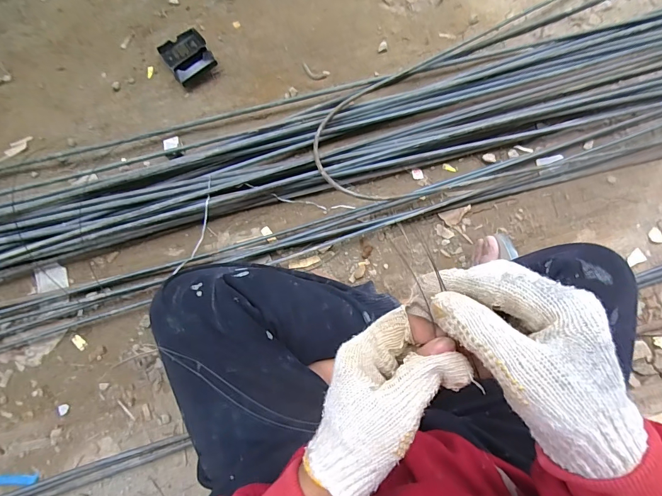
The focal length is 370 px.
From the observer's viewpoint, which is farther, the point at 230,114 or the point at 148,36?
the point at 148,36

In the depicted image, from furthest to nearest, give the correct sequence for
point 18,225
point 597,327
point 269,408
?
1. point 18,225
2. point 269,408
3. point 597,327

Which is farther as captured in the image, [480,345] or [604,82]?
[604,82]

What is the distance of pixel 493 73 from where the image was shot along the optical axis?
727 mm

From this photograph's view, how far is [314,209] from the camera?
27.11 inches

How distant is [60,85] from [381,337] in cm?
89.2

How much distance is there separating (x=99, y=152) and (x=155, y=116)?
0.436 feet

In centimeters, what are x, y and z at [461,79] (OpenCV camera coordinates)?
(25.5, -33.0, 71.9)

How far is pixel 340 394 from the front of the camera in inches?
9.35

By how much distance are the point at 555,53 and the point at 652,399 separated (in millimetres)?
632

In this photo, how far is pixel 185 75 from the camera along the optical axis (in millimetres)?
747

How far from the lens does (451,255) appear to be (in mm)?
658

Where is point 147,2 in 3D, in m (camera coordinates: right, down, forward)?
(-0.414, -0.554, 0.831)

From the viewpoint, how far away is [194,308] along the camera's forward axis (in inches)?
17.65

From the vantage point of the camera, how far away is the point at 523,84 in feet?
2.350

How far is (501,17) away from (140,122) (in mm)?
791

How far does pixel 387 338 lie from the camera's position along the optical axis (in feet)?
0.800

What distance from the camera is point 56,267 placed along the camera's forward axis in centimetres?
66.6

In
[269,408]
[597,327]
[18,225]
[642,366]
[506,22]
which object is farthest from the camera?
[506,22]

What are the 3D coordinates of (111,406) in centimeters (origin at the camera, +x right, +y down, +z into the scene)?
(-36.3, 26.2, 60.7)

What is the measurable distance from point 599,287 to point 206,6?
917mm

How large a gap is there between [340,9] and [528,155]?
1.663ft

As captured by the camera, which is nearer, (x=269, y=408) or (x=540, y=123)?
(x=269, y=408)
